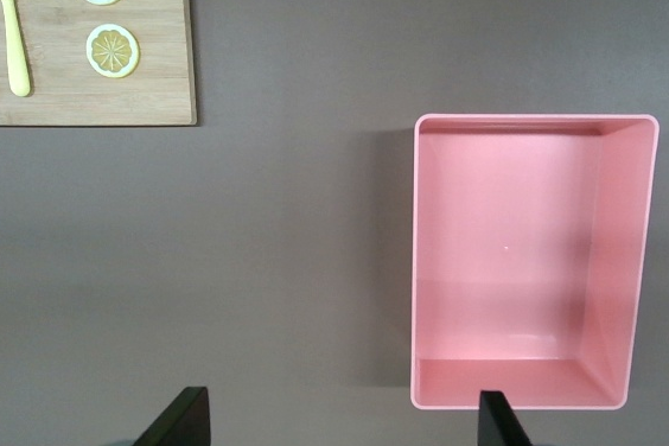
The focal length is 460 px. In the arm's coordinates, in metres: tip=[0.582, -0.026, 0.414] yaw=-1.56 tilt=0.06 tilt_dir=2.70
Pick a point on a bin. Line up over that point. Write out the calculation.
Bin: pixel (622, 267)
Going straight down, the gripper lands at: (376, 223)
Error right in the image ≈ 0.273 m
Error up in the image ≈ -0.040 m
Image right, in the arm's axes = (cos(yaw), sin(yaw)) = (cos(-1.56), sin(-1.56)) = (0.011, -1.000)
Image up, in the arm's axes = (-sin(yaw), cos(yaw)) = (1.000, 0.011)
Move = error right × image right + error up × image up = 0.273 × (0.011, -1.000) + (-0.040) × (1.000, 0.011) = (-0.037, -0.273) m
New position = tip + move = (0.582, -0.026) + (-0.037, -0.273) = (0.545, -0.299) m
Distance to move = √((-0.037)² + (-0.273)²) = 0.275 m
Lined up to begin with (within 0.02 m)? 0.275 ≥ 0.02, so no
